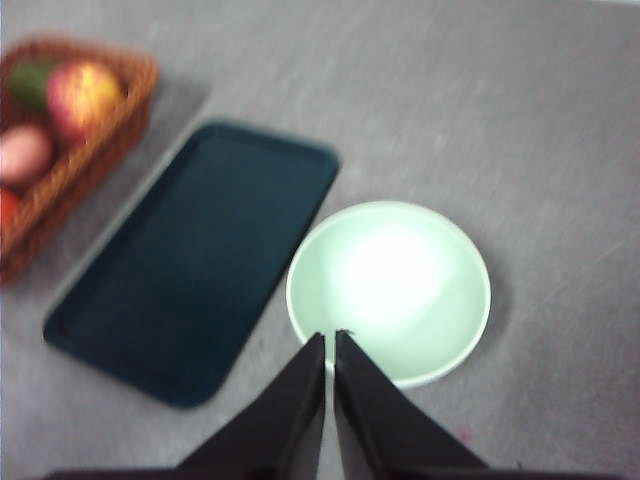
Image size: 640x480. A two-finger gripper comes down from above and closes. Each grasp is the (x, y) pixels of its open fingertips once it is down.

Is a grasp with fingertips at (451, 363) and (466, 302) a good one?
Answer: No

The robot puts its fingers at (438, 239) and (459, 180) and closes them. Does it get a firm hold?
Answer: No

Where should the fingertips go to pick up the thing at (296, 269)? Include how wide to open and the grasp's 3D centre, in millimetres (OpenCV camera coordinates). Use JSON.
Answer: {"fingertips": [[409, 273], [434, 211]], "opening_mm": 62, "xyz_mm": [74, 2, 356]}

